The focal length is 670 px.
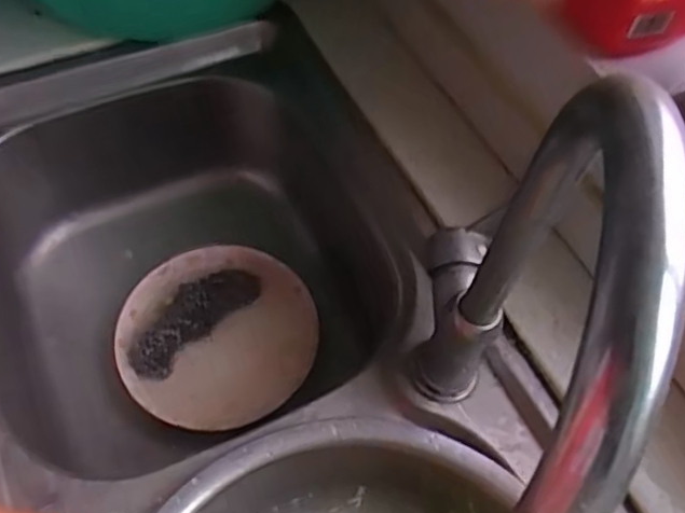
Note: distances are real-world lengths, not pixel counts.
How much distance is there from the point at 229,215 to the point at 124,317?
0.167 metres

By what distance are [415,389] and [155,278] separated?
0.321 meters

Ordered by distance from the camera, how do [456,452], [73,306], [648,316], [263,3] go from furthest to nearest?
[73,306] → [263,3] → [456,452] → [648,316]

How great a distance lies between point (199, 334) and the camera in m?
0.653

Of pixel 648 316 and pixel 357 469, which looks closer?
pixel 648 316

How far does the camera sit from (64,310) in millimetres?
696

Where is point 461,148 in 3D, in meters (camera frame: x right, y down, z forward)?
(0.102, -0.093, 0.574)

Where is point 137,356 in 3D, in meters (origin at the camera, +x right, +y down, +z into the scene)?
(-0.193, 0.094, 0.631)

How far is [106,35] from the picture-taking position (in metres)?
0.610

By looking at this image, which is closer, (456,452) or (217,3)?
(456,452)

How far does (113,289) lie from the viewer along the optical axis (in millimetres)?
720

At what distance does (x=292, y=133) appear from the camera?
0.719 m

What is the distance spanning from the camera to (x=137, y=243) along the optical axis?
73.5 cm

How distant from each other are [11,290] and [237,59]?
0.323 m

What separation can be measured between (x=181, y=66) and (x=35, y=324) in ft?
0.984

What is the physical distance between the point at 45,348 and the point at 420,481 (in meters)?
0.410

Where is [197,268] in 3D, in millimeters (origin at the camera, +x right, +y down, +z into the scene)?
(-151, 13, 701)

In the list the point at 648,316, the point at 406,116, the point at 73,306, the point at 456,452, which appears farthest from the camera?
the point at 73,306

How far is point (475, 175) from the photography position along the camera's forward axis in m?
0.575

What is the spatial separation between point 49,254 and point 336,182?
31.4 cm

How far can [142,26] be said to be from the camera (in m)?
0.597

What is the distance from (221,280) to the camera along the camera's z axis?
67.2 cm

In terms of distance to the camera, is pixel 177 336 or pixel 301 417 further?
pixel 177 336
